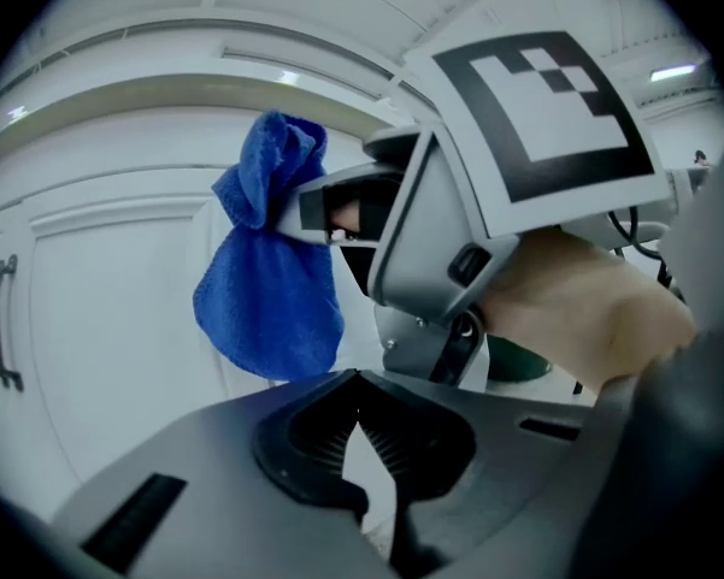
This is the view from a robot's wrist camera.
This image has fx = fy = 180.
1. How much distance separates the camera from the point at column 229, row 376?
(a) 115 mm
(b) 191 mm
(a)
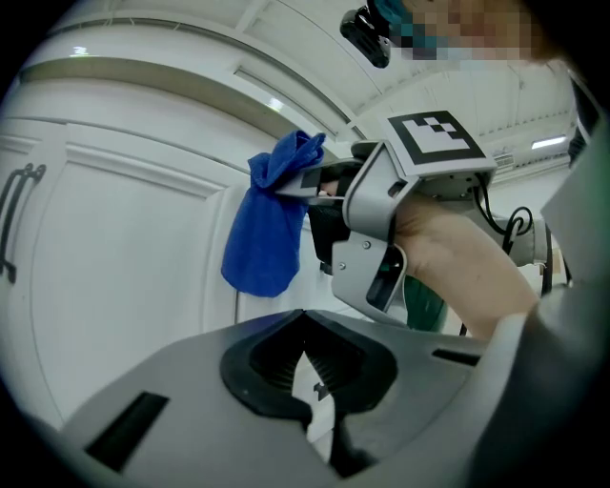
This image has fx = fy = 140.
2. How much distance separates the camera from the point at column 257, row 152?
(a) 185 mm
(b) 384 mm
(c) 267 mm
(a)
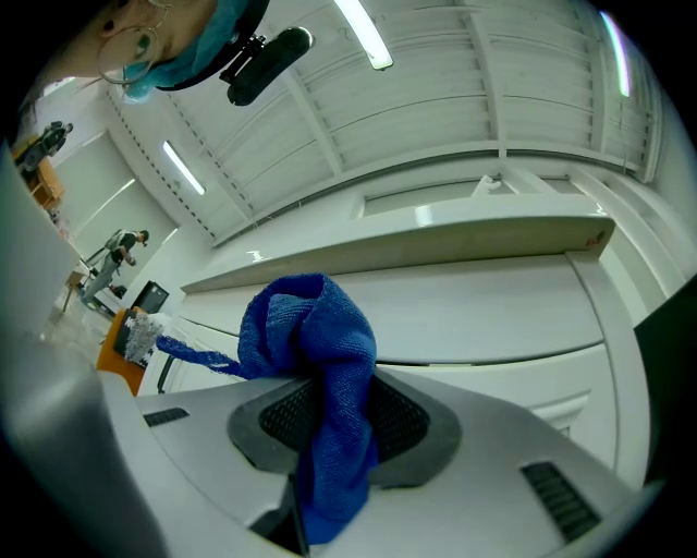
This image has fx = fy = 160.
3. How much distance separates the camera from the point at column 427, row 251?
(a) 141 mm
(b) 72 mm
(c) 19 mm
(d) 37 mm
(a)
